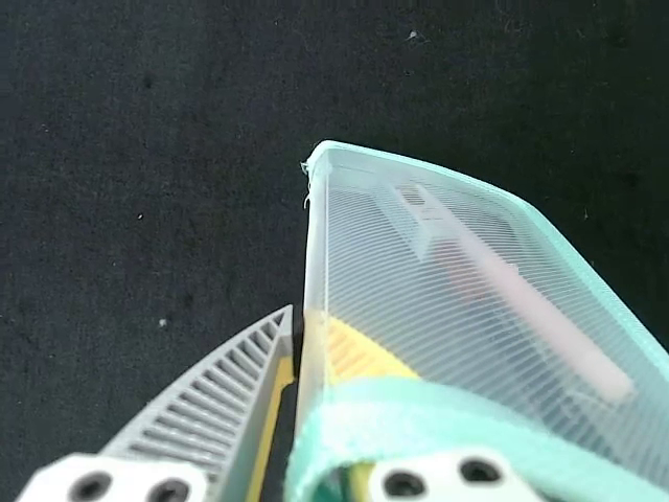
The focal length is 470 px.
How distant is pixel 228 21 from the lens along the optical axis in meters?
0.190

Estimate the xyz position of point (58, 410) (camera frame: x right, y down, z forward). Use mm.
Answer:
(-120, 75, 215)

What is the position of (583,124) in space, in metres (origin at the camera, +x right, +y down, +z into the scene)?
(0.107, -0.049, 0.196)

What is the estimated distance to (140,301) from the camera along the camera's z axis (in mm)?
207

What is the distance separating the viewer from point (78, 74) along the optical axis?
0.632 ft

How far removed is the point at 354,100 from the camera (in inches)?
7.66

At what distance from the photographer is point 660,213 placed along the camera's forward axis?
203 millimetres

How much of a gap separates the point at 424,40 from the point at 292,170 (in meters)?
0.074

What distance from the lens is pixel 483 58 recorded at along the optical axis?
0.629 ft

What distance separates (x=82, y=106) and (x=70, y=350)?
0.106 meters

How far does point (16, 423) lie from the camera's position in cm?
21.6

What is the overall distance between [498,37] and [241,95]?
0.346 ft

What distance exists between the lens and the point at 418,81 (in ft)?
0.634

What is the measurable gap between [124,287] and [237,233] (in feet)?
0.179
